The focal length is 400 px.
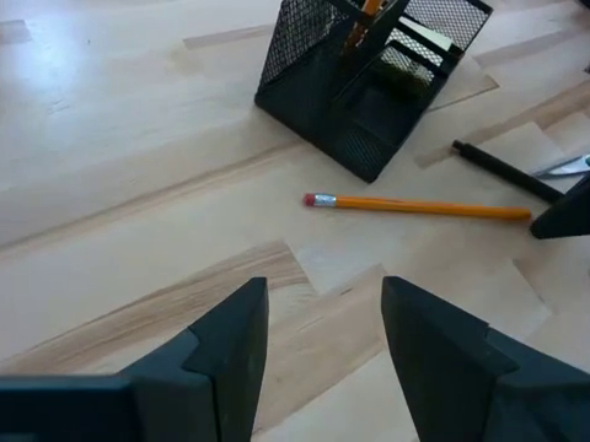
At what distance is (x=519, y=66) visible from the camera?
412 millimetres

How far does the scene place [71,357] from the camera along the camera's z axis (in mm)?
181

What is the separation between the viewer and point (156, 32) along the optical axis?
299 mm

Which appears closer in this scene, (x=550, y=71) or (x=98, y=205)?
(x=98, y=205)

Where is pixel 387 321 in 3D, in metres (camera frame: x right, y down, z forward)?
(0.023, 0.025, 0.101)

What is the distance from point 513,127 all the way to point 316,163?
0.204m

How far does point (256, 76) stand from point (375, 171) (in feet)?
0.385

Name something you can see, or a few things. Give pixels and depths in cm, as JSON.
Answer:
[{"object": "loose pencil", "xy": [422, 208], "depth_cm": 27.7}]

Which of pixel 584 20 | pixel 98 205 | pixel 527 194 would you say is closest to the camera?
pixel 98 205

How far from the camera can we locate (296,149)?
0.912ft

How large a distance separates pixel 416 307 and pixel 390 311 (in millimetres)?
15

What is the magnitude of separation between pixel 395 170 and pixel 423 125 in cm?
6.0

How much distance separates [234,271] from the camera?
0.729ft

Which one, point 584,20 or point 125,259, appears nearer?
point 125,259

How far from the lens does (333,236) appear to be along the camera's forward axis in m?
0.251

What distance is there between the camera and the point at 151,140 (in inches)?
9.87

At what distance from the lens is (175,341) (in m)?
0.069

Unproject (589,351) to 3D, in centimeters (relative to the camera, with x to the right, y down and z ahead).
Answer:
(19.2, 8.6, 25.9)
